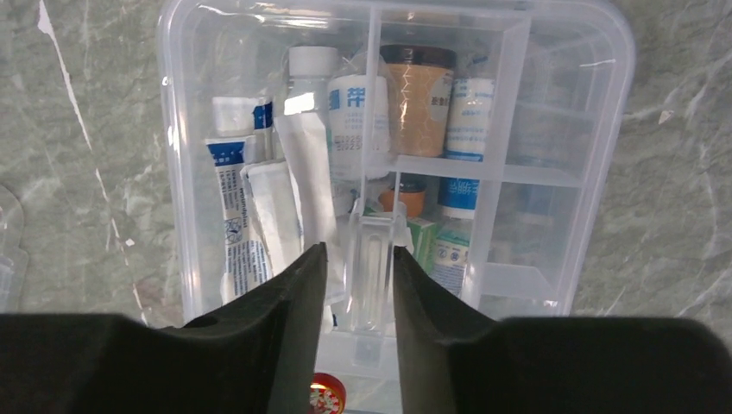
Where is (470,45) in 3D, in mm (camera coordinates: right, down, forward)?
(60, -98, 228)

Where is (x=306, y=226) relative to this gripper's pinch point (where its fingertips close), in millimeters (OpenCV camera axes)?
(-21, -10, 3)

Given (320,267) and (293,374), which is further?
(320,267)

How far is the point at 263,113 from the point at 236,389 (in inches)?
4.44

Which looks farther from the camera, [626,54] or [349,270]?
[349,270]

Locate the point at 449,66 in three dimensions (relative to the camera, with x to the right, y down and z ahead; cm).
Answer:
(4.4, -8.0, 21.5)

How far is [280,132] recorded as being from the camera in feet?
0.472

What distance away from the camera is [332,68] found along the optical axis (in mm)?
210

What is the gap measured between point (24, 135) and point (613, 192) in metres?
0.429

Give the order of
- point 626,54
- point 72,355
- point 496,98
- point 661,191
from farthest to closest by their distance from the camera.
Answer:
point 661,191 → point 496,98 → point 626,54 → point 72,355

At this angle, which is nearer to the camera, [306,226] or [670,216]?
[306,226]

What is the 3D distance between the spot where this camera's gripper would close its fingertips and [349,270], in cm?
1.6

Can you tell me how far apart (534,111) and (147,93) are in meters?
0.266

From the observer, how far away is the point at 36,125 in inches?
10.78

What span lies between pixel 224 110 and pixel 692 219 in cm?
30.6

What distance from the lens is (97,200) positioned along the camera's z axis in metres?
0.288

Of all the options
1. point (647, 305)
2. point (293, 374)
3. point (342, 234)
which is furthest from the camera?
point (647, 305)

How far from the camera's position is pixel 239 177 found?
0.149 m

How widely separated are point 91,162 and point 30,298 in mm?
148

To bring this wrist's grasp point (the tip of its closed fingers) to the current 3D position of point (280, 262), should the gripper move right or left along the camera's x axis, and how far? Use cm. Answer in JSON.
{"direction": "left", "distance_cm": 3.3}

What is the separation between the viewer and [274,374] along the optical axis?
0.257 ft

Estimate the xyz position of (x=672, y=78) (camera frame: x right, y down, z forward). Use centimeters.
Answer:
(18.9, -8.0, 23.3)

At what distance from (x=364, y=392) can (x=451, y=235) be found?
0.175m

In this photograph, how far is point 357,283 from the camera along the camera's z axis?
16.4 cm

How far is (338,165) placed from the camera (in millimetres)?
197

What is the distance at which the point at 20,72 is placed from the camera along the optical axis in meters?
0.263

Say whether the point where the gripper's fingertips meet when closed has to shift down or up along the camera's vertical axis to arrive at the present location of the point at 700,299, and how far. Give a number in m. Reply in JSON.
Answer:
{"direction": "down", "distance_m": 0.052}
